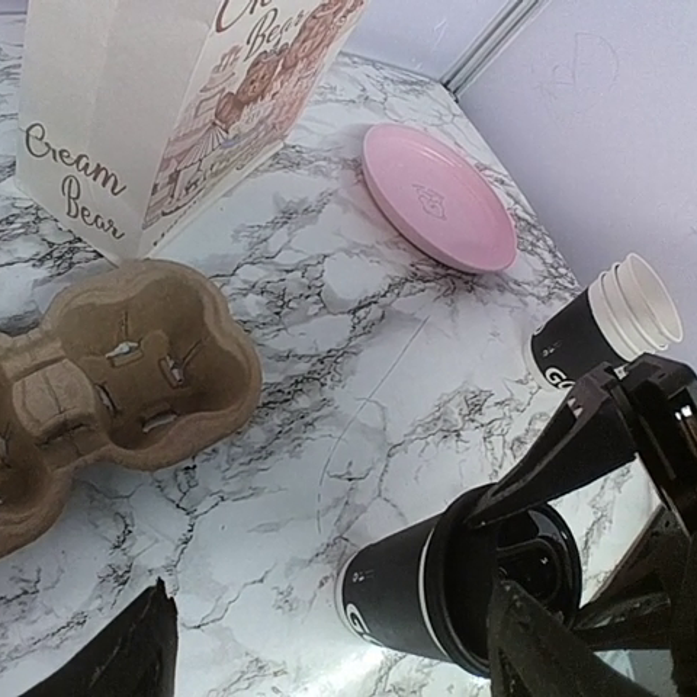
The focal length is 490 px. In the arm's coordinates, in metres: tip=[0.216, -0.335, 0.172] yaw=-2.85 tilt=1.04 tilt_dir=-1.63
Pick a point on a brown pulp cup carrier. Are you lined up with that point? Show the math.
Brown pulp cup carrier: at (135, 373)
Where the gripper would land if it went straight down: (171, 604)
Error right in the picture ≈ -0.033 m
Error up in the picture ≈ 0.124 m
Picture right, in the arm's axes = (cos(yaw), sin(yaw)) = (cos(-2.85), sin(-2.85)) = (-0.958, -0.287)
Picture up, in the arm's axes = (-sin(yaw), cos(yaw)) = (0.287, -0.958)
Move = error right * picture right + error up * picture up = -0.033 * (-0.958, -0.287) + 0.124 * (0.287, -0.958) = (0.067, -0.109) m
Target = tip + move = (0.216, -0.335) + (0.067, -0.109) = (0.283, -0.444) m
Length of the move = sqrt(0.067^2 + (-0.109)^2) = 0.128 m
Lined up (within 0.02 m)? 0.128 >= 0.02, so no
